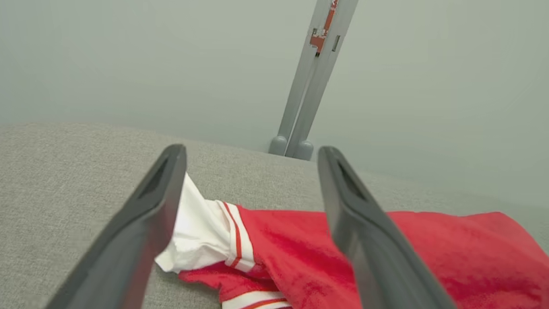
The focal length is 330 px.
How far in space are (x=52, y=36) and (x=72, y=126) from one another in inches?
13.51

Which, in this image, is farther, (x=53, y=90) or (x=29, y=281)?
(x=53, y=90)

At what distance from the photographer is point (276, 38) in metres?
0.68

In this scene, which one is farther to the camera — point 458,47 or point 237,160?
point 458,47

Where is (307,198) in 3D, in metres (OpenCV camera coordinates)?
(0.038, 0.051, 0.390)

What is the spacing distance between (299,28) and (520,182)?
2.459 feet

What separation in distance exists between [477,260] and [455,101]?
0.62 meters

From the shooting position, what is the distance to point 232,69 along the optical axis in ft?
2.30

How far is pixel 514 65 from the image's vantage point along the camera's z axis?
0.76 metres

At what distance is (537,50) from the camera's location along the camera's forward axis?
0.75m

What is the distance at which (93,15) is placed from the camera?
0.60 m

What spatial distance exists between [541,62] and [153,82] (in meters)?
0.86

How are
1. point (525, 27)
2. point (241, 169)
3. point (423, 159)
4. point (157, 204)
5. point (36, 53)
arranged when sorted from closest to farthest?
point (157, 204), point (241, 169), point (36, 53), point (525, 27), point (423, 159)

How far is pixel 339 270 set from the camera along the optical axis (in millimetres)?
266

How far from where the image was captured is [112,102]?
70.4 cm

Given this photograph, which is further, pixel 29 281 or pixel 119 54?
pixel 119 54

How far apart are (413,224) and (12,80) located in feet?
2.63

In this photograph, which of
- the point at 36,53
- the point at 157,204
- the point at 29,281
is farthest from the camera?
the point at 36,53

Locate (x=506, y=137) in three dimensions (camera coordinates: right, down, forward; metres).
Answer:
(0.574, -0.043, 0.862)

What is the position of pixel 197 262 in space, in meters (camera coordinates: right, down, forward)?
(-0.058, 0.081, 0.246)

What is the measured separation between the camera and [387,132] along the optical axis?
82.4 centimetres

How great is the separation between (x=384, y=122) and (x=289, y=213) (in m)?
0.58

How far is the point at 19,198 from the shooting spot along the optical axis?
0.28 metres
